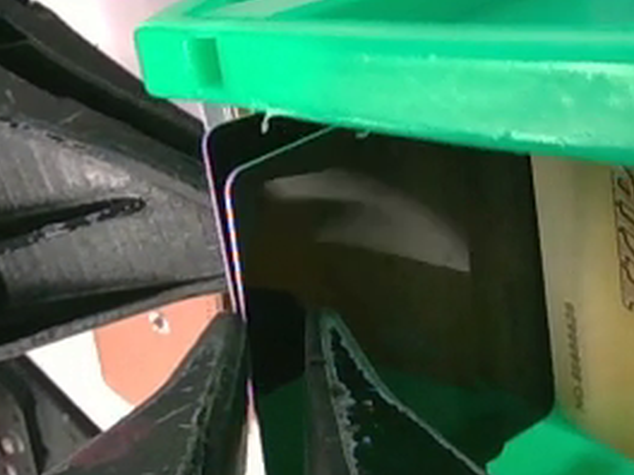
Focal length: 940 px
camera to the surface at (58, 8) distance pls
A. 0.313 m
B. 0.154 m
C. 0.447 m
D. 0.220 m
A.
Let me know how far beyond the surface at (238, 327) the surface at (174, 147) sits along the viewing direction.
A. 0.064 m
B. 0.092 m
A.
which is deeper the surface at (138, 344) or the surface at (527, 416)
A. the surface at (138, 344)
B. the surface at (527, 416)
A.
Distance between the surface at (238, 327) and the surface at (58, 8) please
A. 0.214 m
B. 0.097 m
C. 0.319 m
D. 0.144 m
A.
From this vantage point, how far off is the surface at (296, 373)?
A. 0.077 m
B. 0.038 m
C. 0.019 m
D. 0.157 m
D.
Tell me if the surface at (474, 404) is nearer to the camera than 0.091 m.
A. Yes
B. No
B.
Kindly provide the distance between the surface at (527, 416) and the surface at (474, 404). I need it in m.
0.015 m
